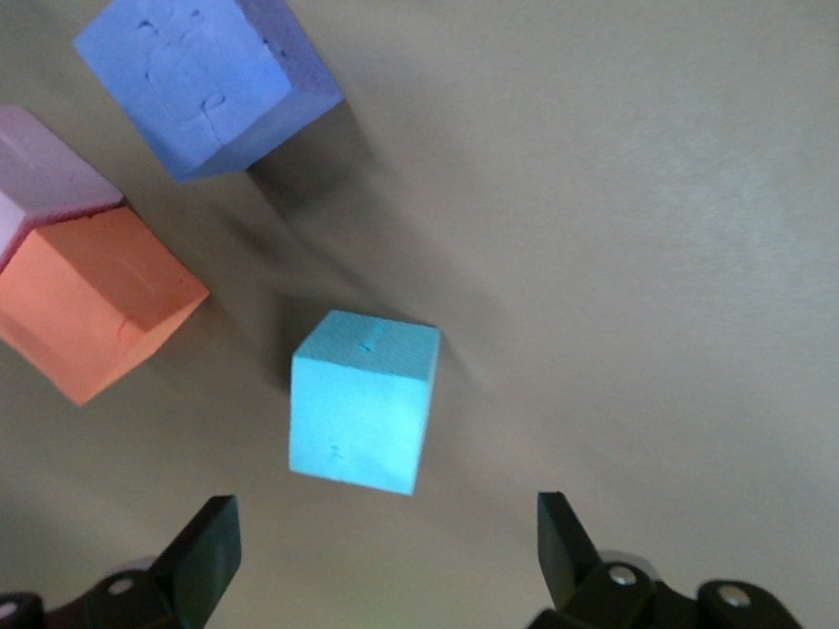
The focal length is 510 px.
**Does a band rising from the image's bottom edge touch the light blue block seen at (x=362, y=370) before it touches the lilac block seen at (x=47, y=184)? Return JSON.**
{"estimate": "yes"}

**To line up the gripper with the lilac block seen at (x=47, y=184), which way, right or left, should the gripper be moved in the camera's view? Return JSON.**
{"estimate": "left"}

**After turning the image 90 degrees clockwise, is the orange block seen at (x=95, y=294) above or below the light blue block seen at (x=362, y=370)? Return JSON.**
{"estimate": "above"}

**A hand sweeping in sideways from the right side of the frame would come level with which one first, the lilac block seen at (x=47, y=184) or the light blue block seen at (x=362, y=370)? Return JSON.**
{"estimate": "the light blue block"}

